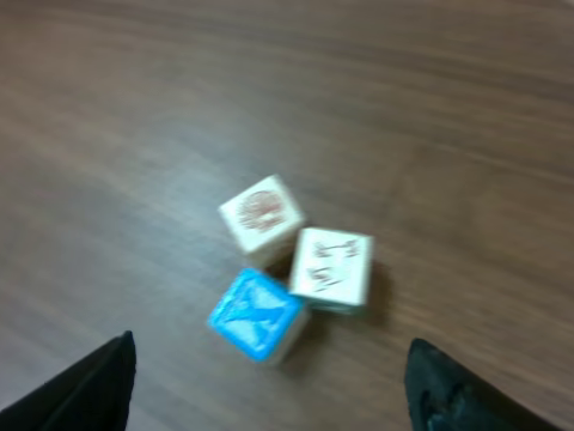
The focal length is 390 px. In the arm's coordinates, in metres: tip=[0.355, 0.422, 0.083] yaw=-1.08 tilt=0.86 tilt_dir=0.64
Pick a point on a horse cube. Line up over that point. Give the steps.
Horse cube: pixel (334, 255)
Spot straight below the gripper: (305, 370)
Offset right in the picture ≈ 0.017 m
Offset up in the picture ≈ 0.044 m
Picture right, in the arm's axes = (cos(yaw), sin(yaw)) = (cos(-1.08), sin(-1.08)) = (0.471, -0.882)
Picture up, in the arm's axes = (-sin(yaw), cos(yaw)) = (0.882, 0.471)
Move = offset right * picture right + offset up * picture up = 0.017 * (0.471, -0.882) + 0.044 * (0.882, 0.471) = (0.047, 0.006) m
Target = tip + move = (0.355, 0.422) + (0.047, 0.006) = (0.402, 0.428) m
Length of the move = sqrt(0.047^2 + 0.006^2) = 0.047 m
Lined up before moving (within 0.02 m)? 0.047 >= 0.02, so no
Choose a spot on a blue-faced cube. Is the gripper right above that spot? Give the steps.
Blue-faced cube: pixel (258, 317)
Spot straight below the gripper: (305, 370)
Offset right in the picture ≈ -0.016 m
Offset up in the picture ≈ 0.019 m
Picture right, in the arm's axes = (cos(yaw), sin(yaw)) = (cos(-1.08), sin(-1.08)) = (0.471, -0.882)
Picture up, in the arm's axes = (-sin(yaw), cos(yaw)) = (0.882, 0.471)
Move = offset right * picture right + offset up * picture up = -0.016 * (0.471, -0.882) + 0.019 * (0.882, 0.471) = (0.009, 0.023) m
Target = tip + move = (0.355, 0.422) + (0.009, 0.023) = (0.364, 0.445) m
Length of the move = sqrt(0.009^2 + 0.023^2) = 0.025 m
Lined up (within 0.02 m)? 0.025 >= 0.02, so no
